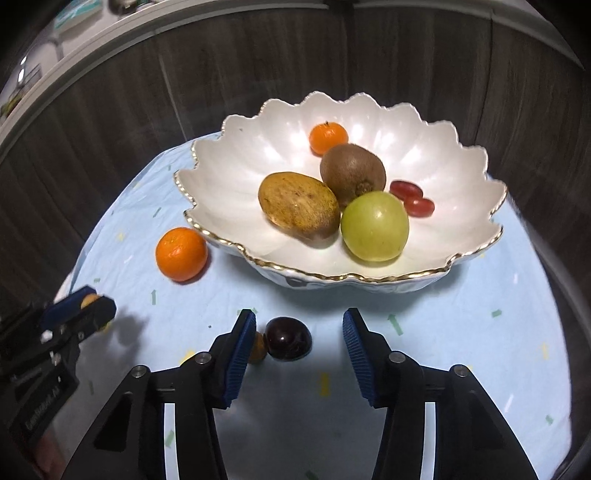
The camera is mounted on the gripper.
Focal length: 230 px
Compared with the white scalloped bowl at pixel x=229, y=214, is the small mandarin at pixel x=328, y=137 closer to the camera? no
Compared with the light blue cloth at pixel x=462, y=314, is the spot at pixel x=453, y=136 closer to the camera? no
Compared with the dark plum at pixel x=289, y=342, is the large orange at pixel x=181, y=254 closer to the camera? no
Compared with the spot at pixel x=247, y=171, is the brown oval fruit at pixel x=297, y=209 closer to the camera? yes
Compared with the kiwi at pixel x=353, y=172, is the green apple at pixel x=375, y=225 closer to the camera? yes
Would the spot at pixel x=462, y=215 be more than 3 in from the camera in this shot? yes
